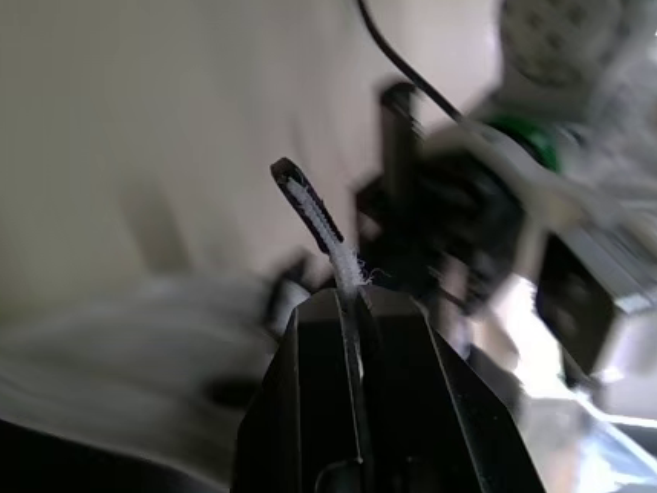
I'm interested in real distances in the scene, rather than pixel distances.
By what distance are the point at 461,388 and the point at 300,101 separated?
0.202m

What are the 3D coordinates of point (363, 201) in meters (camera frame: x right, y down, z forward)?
(0.013, -0.016, 0.222)

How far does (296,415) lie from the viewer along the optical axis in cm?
6.6

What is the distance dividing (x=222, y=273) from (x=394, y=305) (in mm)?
127

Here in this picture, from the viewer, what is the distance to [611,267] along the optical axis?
0.175 m

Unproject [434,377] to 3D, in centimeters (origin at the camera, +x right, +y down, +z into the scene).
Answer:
(1.3, 1.6, 7.1)

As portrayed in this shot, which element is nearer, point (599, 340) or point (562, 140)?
point (599, 340)

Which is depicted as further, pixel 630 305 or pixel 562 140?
pixel 562 140

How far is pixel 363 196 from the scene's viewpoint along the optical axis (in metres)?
0.223

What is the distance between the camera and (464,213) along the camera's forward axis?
0.200 metres

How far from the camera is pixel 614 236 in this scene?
17.9 cm

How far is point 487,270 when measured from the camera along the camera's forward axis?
0.676ft

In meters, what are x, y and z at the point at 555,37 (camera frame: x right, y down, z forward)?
(0.085, -0.078, 0.232)

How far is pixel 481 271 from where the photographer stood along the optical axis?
206mm

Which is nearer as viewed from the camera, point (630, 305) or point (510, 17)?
point (630, 305)

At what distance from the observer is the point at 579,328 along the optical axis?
0.187 metres

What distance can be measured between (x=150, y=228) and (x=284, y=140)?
0.091m

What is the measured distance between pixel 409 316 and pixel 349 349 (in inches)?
0.44

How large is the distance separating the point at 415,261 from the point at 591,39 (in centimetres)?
10.3

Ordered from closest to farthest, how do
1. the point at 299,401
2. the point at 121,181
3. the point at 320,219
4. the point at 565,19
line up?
the point at 299,401 → the point at 320,219 → the point at 121,181 → the point at 565,19

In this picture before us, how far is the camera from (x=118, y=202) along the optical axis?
0.513 ft

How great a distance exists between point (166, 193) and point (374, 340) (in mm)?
116

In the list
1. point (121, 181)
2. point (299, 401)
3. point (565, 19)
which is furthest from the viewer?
point (565, 19)
